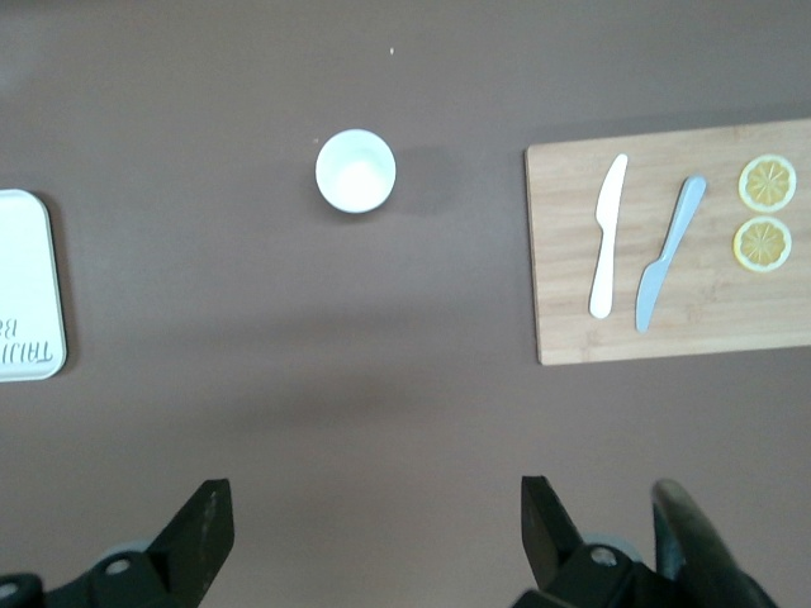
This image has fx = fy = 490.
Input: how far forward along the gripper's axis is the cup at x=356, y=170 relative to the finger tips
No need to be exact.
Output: 35 cm along the approach axis.
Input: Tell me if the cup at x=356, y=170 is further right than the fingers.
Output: No
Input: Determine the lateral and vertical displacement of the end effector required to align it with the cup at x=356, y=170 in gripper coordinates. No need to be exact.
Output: The gripper should go 4 cm to the left and 16 cm up.
